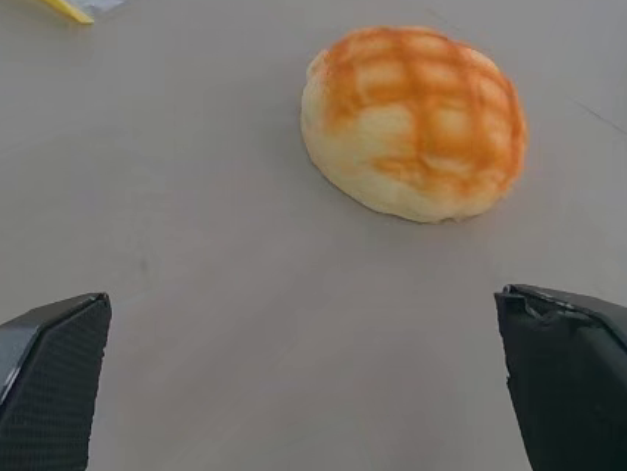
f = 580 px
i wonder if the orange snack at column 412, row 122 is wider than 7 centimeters yes
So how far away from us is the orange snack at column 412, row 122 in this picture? 21 centimeters
